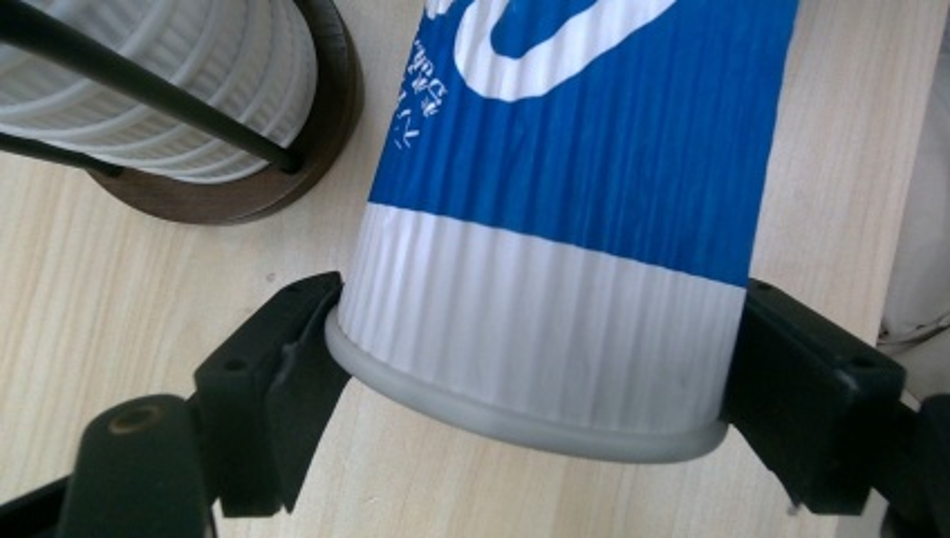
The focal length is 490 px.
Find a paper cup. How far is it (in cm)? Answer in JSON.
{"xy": [536, 317], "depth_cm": 5.5}
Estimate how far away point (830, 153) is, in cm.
18.6
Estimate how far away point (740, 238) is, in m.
0.062
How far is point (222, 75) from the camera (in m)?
0.121
